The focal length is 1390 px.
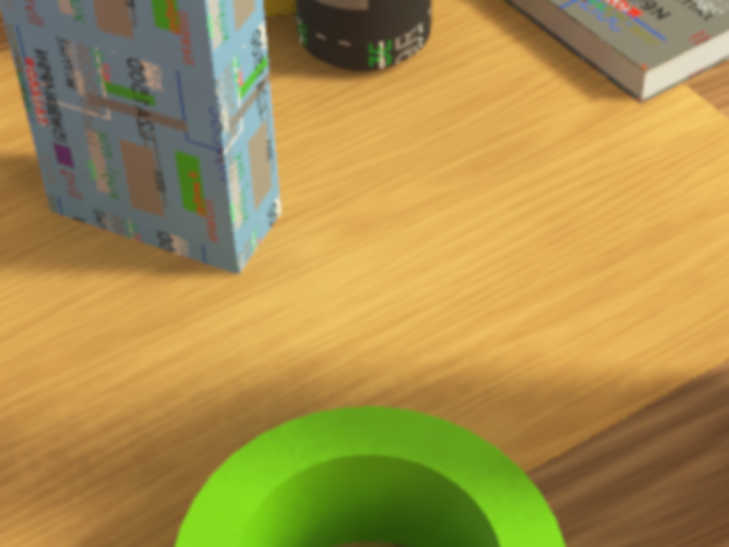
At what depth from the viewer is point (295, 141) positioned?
589mm

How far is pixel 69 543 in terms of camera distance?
460 millimetres

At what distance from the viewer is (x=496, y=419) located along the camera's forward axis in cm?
49.1

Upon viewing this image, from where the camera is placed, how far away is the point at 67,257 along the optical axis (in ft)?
1.79

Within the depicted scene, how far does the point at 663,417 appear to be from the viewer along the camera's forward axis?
491 millimetres

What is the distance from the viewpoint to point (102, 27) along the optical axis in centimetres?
47.0

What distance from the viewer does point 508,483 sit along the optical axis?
41.7 cm
